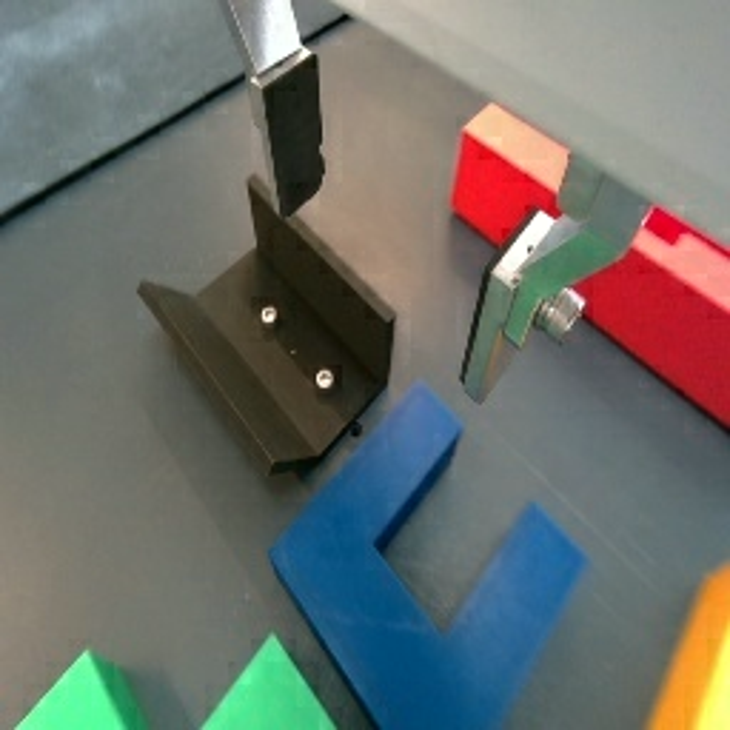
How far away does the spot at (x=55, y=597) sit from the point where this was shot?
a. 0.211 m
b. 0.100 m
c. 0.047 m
a
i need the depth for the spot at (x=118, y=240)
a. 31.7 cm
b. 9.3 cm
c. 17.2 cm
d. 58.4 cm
a
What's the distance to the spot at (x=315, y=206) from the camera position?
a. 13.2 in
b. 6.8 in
a
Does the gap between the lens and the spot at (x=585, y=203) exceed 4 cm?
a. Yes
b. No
a
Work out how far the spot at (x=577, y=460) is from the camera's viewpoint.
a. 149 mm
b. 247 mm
b
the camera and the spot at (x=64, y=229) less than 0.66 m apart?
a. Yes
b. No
a
